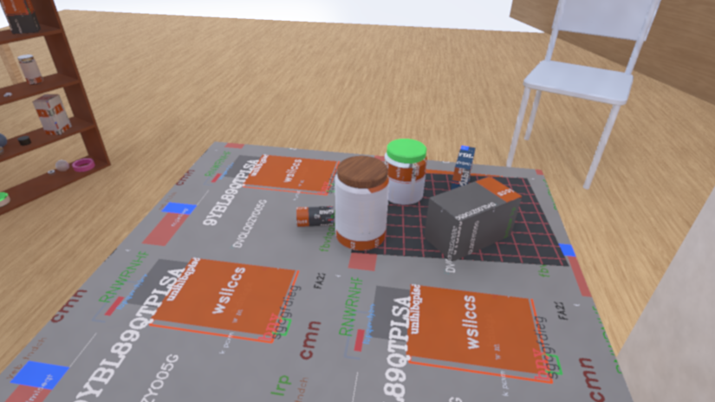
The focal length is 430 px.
Measured point to point, the box at pixel (463, 166) and the spot at (249, 264) are 400 mm apart.
In this image, the depth of the spot at (447, 170) is roughly 892 mm.
The depth of the battery at pixel (315, 216) is 710 mm.
